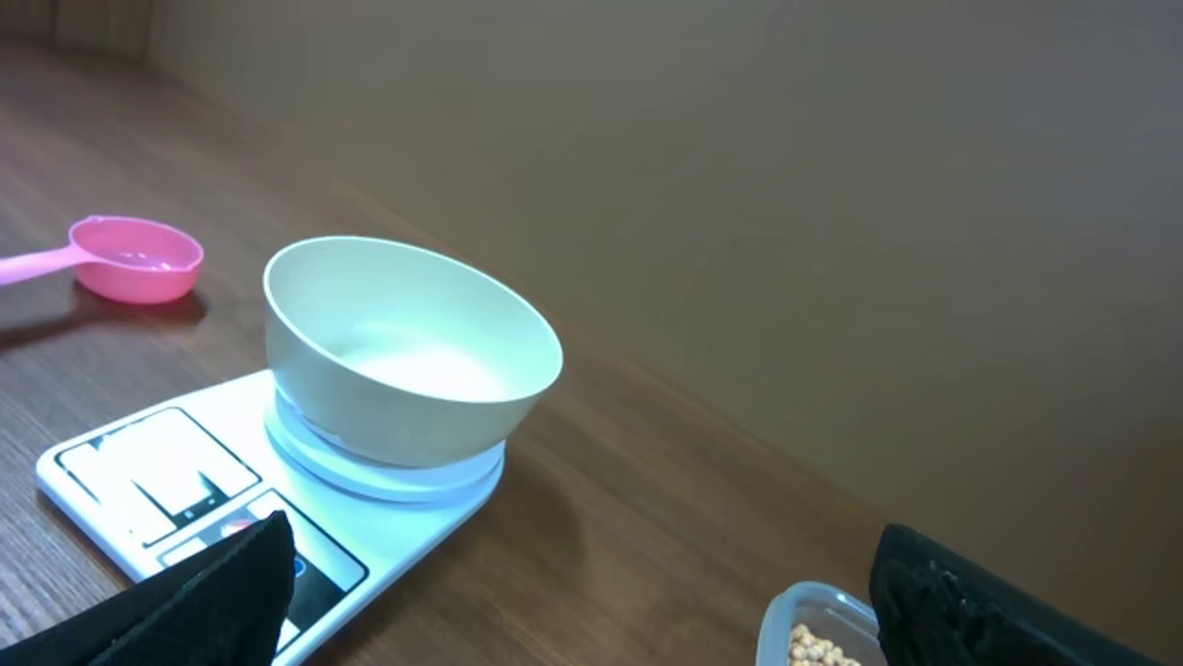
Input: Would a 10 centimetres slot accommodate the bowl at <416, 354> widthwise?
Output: no
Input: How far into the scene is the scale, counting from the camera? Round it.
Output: 28 centimetres
